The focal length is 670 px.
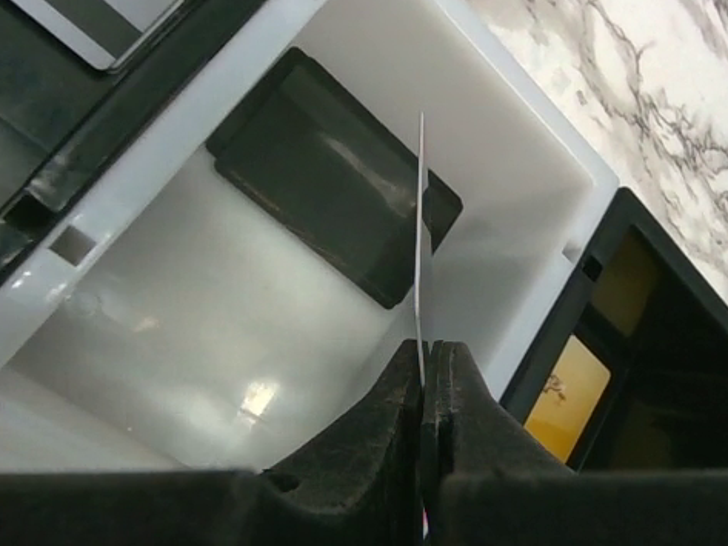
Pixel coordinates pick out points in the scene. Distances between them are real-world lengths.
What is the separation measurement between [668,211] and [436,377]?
0.913 feet

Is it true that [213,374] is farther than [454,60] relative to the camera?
Yes

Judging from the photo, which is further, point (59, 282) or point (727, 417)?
point (727, 417)

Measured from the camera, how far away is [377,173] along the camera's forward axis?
0.861 feet

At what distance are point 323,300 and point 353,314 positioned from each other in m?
0.013

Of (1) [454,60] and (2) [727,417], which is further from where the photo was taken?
(2) [727,417]

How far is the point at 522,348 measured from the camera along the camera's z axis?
0.660 ft

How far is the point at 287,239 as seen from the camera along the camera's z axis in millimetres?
251

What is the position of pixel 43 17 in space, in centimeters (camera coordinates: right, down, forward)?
(-9.6, -7.8, 21.8)

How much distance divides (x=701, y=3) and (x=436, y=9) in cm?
25.6

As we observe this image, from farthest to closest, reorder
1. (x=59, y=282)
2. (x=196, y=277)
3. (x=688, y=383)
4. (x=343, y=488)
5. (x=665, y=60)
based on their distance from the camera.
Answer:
1. (x=665, y=60)
2. (x=688, y=383)
3. (x=196, y=277)
4. (x=59, y=282)
5. (x=343, y=488)

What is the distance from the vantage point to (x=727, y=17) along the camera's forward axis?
37.3 centimetres

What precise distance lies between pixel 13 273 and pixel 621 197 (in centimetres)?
17.8

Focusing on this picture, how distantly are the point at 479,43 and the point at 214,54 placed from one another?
0.079m

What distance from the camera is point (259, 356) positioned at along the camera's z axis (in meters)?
0.245

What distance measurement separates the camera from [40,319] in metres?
0.151

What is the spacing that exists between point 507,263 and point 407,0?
91 mm

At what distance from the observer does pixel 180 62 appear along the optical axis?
164mm

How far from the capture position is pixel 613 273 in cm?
25.9

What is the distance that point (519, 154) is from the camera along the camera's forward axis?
228 millimetres

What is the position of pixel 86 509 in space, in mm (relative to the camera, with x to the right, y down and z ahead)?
(-13, 12, 35)

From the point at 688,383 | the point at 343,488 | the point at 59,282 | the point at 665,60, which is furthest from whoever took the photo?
the point at 665,60

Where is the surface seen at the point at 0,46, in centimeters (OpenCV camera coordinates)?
(-10.8, -6.8, 21.7)
